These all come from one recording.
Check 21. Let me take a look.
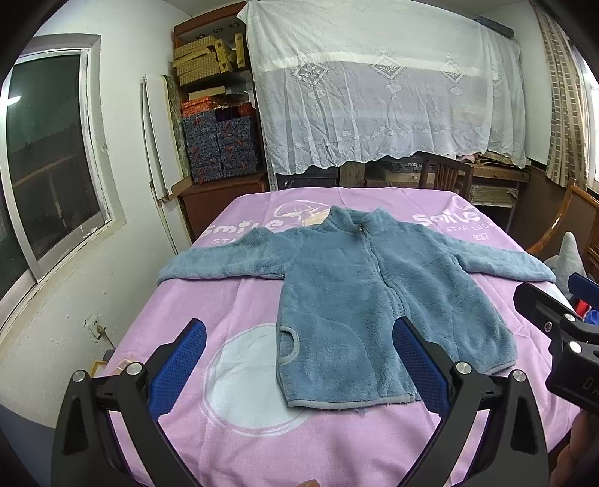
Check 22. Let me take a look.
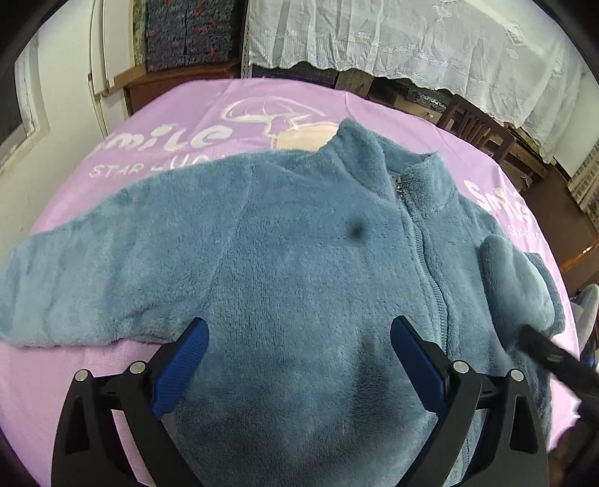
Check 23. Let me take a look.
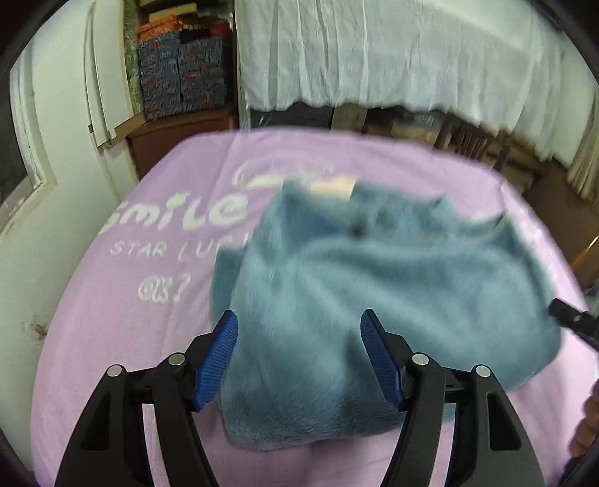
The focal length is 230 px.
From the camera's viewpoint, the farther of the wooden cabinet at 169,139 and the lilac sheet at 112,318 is the wooden cabinet.
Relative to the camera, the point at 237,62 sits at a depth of 0.735 m.
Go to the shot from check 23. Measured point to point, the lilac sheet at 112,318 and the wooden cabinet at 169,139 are 1.103 m apart.
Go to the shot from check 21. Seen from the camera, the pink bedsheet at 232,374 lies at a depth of 0.254 m.
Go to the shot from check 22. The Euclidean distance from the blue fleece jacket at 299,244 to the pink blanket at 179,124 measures 0.278 m.
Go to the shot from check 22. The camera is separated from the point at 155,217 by 0.137 m.
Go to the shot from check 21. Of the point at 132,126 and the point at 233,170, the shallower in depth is the point at 132,126.
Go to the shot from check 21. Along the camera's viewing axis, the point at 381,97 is 1.024 m out.
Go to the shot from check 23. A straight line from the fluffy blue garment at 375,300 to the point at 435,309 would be 0.050 m long.
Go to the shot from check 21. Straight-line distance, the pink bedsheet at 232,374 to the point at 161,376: 0.222 m.
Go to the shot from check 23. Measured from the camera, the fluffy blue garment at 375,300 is 0.150 m away.
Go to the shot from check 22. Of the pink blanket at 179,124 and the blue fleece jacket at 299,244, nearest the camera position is the blue fleece jacket.
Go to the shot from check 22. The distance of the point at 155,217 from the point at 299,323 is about 0.121 m.
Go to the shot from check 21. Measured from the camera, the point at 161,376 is 0.064 m away.
